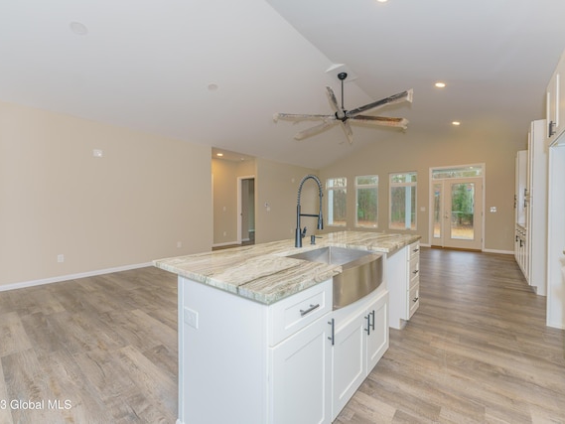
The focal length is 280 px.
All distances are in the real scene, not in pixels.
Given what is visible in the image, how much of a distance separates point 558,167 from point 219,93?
435cm

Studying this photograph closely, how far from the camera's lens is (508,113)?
4839 millimetres

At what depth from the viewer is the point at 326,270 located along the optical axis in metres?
1.37

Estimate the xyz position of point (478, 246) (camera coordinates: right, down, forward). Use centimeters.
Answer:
(498, 88, 691)

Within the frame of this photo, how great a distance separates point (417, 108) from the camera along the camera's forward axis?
5.42 metres

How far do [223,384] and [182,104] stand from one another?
4464 millimetres

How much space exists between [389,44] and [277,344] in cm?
345

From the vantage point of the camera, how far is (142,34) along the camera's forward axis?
3195 millimetres

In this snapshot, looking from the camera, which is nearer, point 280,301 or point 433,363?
point 280,301

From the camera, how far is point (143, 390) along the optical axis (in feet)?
5.99

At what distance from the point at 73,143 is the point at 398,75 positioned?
5131 mm

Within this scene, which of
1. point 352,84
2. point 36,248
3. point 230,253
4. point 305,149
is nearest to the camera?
point 230,253

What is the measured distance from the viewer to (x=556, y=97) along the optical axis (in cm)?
216

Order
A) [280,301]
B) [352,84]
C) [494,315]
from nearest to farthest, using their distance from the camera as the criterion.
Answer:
[280,301], [494,315], [352,84]

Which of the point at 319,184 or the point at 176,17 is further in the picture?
the point at 176,17

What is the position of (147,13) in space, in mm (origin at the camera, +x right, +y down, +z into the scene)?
(-1423, -2097, 2949)

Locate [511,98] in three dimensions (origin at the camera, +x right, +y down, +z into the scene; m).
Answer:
(3.49, -1.72, 4.12)

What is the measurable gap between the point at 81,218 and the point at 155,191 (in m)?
1.27

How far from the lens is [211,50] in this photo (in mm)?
3615

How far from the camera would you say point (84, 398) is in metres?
1.75

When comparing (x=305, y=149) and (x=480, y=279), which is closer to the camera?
(x=480, y=279)

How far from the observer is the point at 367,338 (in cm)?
184

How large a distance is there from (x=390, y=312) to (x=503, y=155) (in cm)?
620
